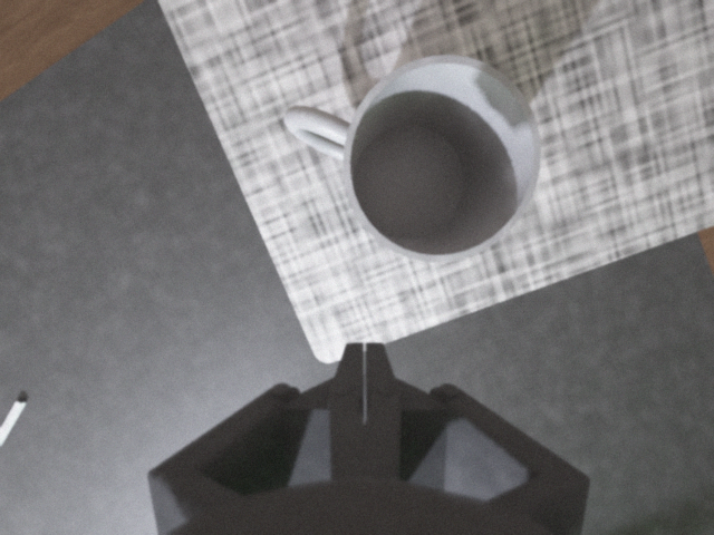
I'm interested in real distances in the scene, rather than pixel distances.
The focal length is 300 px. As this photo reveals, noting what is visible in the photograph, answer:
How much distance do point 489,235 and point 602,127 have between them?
0.501 feet

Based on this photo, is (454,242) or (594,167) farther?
(594,167)

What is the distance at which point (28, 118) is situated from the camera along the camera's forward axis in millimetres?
204

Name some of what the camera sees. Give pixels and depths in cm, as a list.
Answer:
- mug (433, 156): 20.3 cm

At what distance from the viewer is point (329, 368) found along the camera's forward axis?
0.237 m

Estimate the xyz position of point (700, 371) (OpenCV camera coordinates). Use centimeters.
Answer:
(27.3, 8.3, 23.7)

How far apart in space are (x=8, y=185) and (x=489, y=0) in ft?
1.151

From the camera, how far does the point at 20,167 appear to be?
20.9 centimetres

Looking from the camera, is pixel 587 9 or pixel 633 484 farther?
pixel 633 484

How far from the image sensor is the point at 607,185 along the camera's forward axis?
21.0 cm

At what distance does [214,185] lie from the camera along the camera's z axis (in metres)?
0.212

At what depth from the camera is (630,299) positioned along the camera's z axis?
8.92 inches

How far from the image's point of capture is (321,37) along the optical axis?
0.634 ft

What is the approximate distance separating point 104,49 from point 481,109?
242mm

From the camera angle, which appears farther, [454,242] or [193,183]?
[193,183]

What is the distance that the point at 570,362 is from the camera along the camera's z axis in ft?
0.774

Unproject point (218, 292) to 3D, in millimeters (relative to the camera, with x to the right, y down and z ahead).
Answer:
(-105, 19, 226)

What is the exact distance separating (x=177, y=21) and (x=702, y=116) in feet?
1.160
